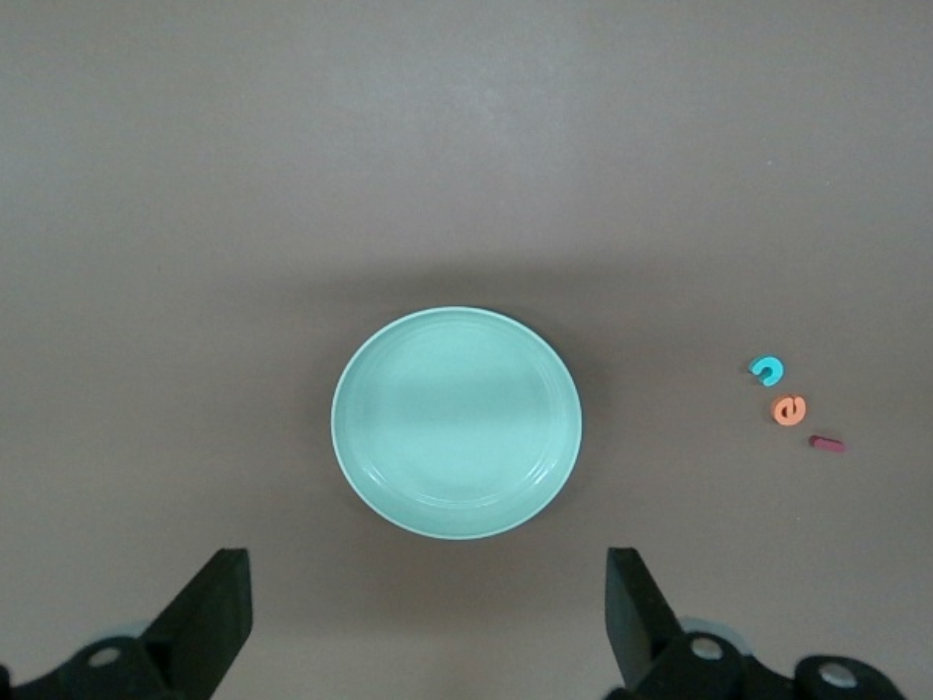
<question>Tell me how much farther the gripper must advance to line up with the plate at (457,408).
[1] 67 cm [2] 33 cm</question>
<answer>[2]</answer>
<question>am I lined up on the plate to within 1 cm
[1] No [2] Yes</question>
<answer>[1]</answer>
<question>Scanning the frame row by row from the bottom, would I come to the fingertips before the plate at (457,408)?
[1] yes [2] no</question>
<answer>[1]</answer>
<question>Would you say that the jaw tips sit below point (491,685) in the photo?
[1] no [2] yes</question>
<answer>[1]</answer>
